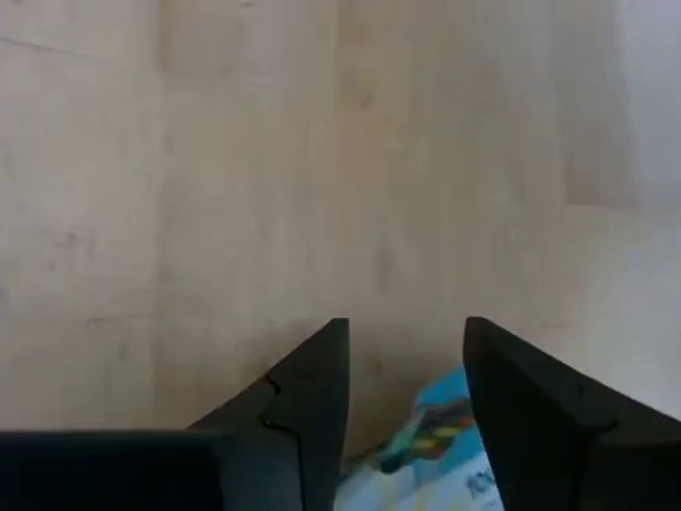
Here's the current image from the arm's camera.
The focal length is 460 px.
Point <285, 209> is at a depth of 121 millimeters.
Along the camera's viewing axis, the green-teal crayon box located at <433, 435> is 110 millimeters out.
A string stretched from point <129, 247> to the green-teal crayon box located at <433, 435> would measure 83 millimeters.
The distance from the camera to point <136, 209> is 105 millimeters.
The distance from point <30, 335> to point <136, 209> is 33 millimeters.
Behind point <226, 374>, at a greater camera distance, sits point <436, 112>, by 41 millimeters.
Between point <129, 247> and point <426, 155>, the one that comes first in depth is point <129, 247>.
